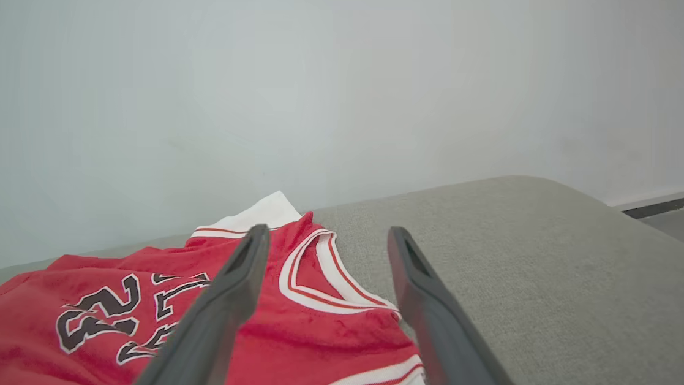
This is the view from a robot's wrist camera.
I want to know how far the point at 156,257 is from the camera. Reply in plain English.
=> In camera coordinates, the point at 156,257 has a depth of 13.1 inches.
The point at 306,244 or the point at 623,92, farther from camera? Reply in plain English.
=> For the point at 306,244 versus the point at 623,92, the deeper object is the point at 623,92.
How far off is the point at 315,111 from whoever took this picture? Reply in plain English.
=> From the viewpoint of this photo, the point at 315,111 is 25.0 inches away.
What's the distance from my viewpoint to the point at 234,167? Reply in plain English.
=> The camera sees the point at 234,167 at a depth of 26.2 inches.
